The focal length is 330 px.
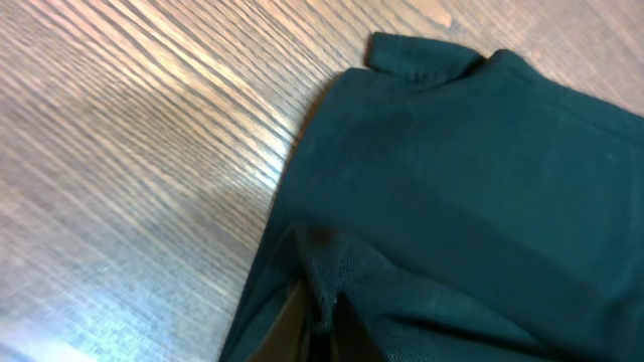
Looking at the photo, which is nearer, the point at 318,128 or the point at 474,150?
the point at 318,128

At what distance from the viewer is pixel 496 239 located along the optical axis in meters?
0.22

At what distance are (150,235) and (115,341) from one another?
0.185 feet

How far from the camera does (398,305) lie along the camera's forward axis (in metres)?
0.20

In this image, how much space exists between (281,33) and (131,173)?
0.11 metres

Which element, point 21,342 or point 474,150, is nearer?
point 21,342

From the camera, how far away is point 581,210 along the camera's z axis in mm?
235

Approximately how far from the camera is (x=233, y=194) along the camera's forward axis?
18.0 centimetres

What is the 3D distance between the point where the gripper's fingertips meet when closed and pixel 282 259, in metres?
0.09

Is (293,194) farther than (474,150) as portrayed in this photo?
No

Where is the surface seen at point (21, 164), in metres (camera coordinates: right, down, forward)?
(-0.147, -0.009, 0.158)

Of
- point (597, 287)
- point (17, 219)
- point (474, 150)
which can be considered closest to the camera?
point (17, 219)

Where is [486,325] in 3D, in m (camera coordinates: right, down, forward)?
(0.108, 0.094, 0.213)

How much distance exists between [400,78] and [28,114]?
0.20 meters

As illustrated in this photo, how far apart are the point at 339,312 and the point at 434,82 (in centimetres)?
17.8

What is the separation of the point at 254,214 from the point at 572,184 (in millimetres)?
225

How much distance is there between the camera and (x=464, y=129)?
0.21 m

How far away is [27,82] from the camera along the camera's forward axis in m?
0.16

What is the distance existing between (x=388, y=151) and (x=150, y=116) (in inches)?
5.28

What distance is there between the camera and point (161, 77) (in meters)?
0.17

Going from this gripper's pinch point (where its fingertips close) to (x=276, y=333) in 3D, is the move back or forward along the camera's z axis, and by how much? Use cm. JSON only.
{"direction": "back", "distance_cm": 3.2}

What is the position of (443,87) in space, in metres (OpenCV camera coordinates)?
(0.077, -0.060, 0.208)

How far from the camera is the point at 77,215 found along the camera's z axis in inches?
6.42

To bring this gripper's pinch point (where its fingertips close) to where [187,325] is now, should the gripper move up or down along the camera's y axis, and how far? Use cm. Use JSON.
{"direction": "down", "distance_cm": 4.3}

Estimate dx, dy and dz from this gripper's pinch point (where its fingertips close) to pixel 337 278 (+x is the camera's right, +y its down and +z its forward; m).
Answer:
(0.009, 0.020, 0.089)

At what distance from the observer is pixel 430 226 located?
204 mm

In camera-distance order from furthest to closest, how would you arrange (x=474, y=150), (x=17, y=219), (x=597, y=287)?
1. (x=597, y=287)
2. (x=474, y=150)
3. (x=17, y=219)
